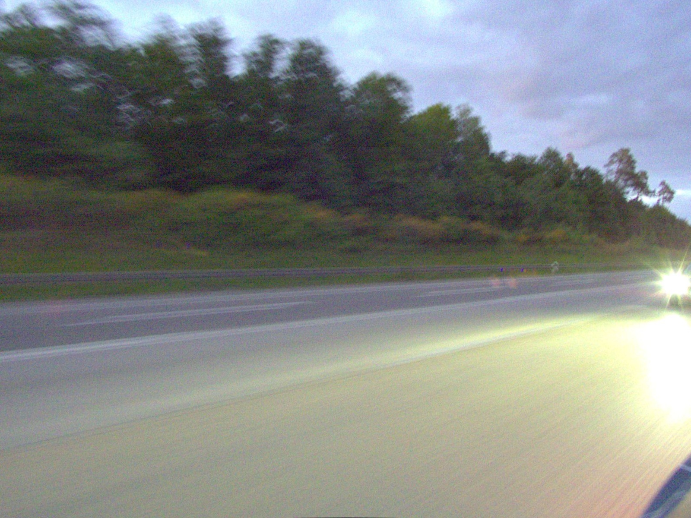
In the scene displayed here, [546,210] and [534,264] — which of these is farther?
[546,210]

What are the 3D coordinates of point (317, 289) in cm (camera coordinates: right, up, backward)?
(-132, -137, -2015)

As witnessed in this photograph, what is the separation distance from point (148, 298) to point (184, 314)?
18.6ft

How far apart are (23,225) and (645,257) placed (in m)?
83.0

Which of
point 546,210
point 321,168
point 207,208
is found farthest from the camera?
point 546,210

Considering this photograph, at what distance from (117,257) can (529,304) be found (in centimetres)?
1812

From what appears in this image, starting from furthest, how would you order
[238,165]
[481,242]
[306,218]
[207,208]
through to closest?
[481,242] > [238,165] > [306,218] > [207,208]

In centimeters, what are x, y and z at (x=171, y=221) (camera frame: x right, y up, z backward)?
(-946, 199, -2335)

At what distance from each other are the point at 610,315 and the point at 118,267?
1958 centimetres

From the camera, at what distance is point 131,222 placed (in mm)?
22239

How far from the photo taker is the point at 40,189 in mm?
19847

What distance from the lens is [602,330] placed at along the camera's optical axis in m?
8.60

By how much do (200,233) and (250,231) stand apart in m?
4.03

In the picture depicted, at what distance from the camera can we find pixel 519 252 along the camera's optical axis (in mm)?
45623

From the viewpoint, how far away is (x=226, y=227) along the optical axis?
84.4 feet

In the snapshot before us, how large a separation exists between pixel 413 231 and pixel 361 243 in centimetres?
675

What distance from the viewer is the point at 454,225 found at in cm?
4004

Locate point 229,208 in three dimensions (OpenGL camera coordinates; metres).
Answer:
(-6.97, 2.94, -25.90)

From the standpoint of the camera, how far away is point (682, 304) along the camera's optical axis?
44.1 feet

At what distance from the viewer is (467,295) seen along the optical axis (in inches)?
661

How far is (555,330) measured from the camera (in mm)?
8709

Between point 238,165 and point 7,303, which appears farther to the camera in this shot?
point 238,165

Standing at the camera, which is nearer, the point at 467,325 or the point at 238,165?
the point at 467,325
